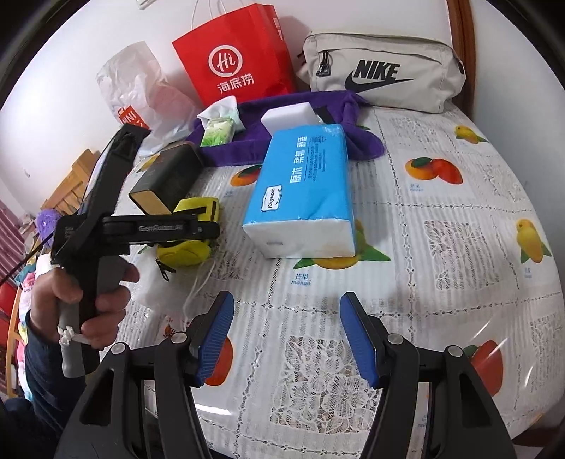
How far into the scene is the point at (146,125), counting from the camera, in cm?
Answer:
41.1 centimetres.
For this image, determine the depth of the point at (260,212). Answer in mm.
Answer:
175 millimetres.
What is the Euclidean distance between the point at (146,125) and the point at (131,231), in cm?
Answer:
47.2 centimetres.
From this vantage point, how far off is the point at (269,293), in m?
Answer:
0.192 metres.
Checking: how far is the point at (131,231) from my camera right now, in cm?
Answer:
12.8 centimetres.
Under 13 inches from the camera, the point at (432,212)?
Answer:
Yes.
